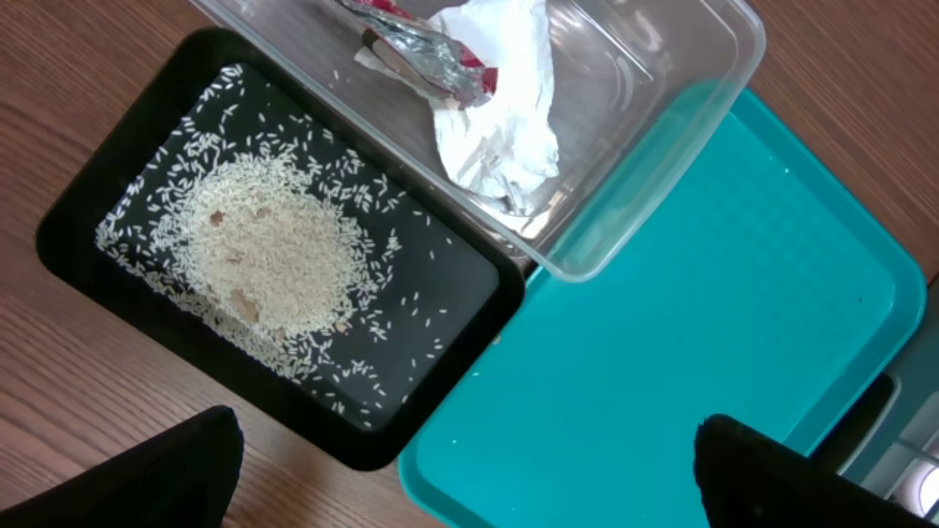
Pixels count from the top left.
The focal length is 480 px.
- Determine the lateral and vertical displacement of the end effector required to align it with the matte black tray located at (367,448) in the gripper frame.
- Left: 3.2 inches, then down: 8.6 inches.
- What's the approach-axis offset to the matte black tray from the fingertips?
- 7.8 inches.
